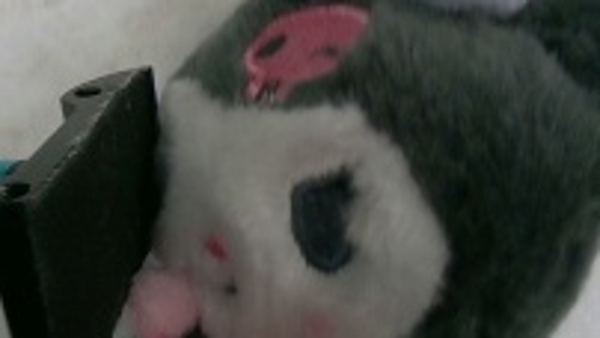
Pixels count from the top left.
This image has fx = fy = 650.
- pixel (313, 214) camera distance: 8.4 cm
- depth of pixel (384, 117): 8.2 cm
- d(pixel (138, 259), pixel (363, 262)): 3.5 cm
